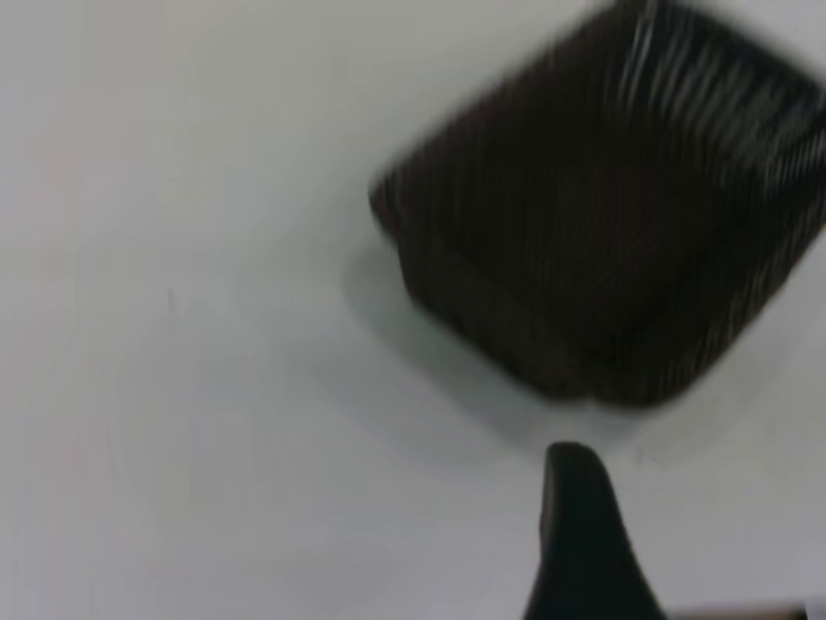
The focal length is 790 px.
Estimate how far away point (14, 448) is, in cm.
42.9
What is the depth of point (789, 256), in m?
0.443
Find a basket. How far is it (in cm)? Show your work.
Position in the image: (607, 220)
Edge pixels: (484, 352), (737, 32)
Span in the image = sqrt((737 - 484)^2 + (352 - 32)^2) = 408 px
Physical span ≈ 26.2 cm
Distance from the camera = focal length * physical span / span in the image = 790 * 26.2 / 408 = 50.7 cm
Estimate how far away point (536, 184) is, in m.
0.542
